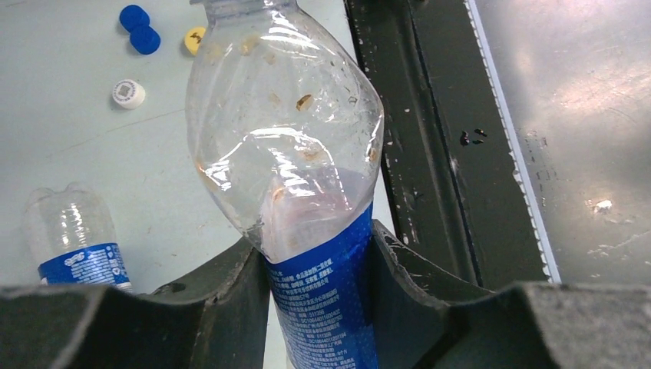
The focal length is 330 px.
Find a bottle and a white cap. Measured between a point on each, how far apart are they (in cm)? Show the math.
Bottle: at (68, 230), depth ≈ 29.2 cm
White cap: at (127, 90), depth ≈ 35.1 cm
Offset in the image plane ≈ 14.3 cm
Depth offset = 35.1 − 29.2 = 5.9 cm
Total distance = √(offset in the image plane² + depth offset²) = √(14.3² + 5.9²) = 15.5 cm
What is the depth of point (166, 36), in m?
0.374
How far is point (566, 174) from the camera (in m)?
0.308
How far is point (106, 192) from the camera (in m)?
0.345
